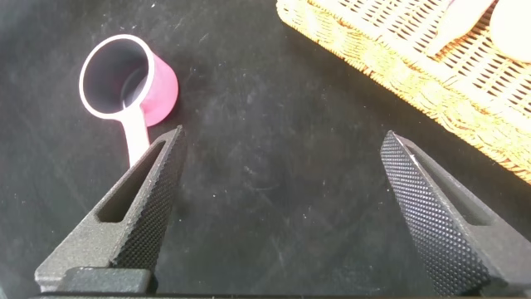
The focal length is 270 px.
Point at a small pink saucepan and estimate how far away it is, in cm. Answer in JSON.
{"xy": [128, 80], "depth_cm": 33.1}
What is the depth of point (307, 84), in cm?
27.0
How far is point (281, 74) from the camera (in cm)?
27.8
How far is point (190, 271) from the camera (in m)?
0.27
